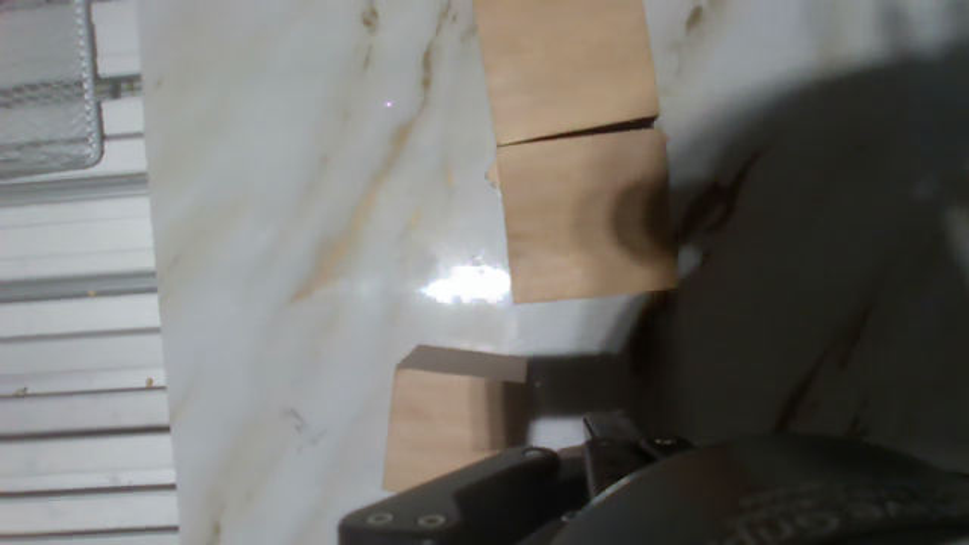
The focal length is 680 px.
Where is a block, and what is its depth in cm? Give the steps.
Position in the image: (583, 182)
Edges: (507, 224), (666, 208)
Size in the image = √((666 - 507)² + (224 - 208)²) = 160 px
Physical size ≈ 4.8 cm
Distance = focal length × physical size / size in the image = 680 × 4.8 / 160 = 20.4 cm
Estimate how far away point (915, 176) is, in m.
0.291
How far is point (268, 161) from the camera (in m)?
0.311
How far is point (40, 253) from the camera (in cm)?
32.2
